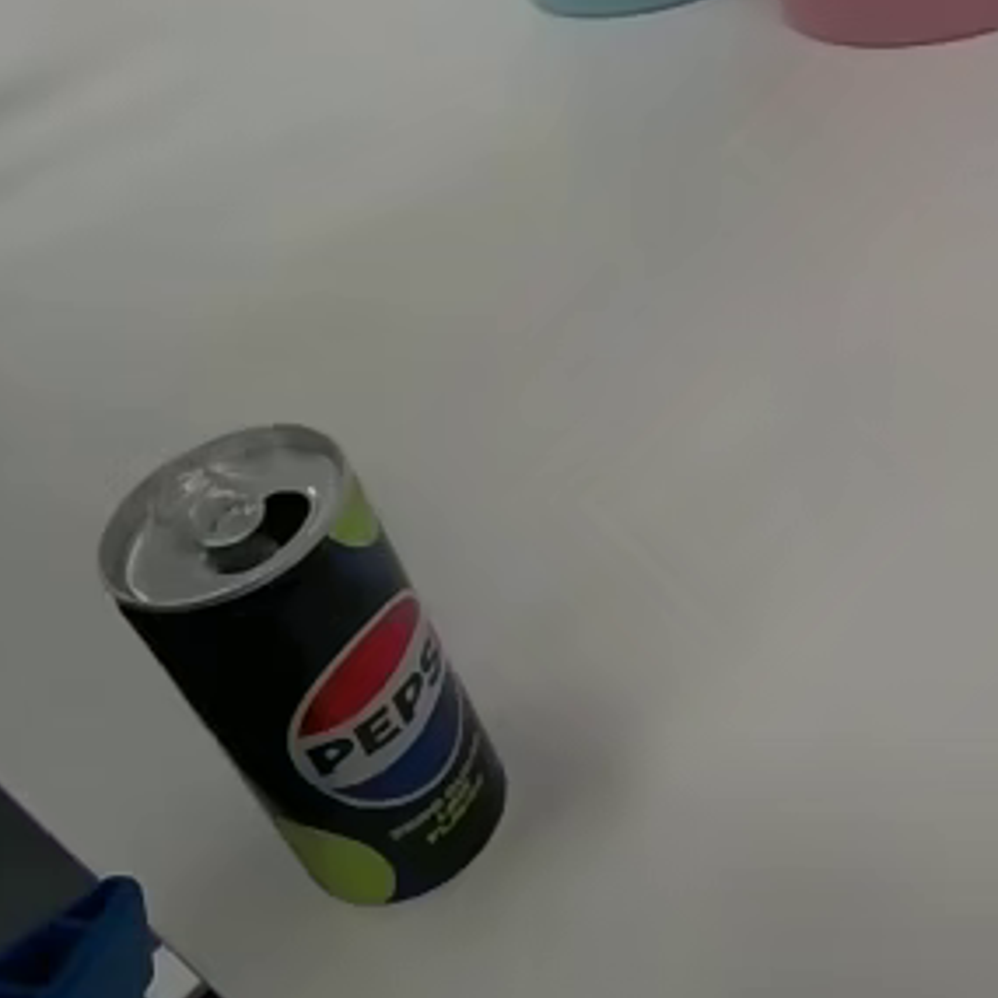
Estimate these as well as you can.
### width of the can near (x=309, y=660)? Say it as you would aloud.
forty-nine millimetres

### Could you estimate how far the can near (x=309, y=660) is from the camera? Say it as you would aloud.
two hundred sixty-four millimetres

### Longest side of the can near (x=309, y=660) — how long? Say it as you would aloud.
one hundred eleven millimetres

